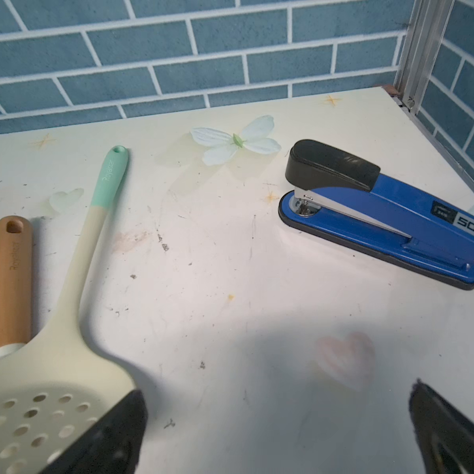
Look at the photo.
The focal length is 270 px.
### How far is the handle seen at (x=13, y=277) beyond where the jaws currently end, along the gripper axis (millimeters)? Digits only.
101

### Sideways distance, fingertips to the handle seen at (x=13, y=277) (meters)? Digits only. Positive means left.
0.191

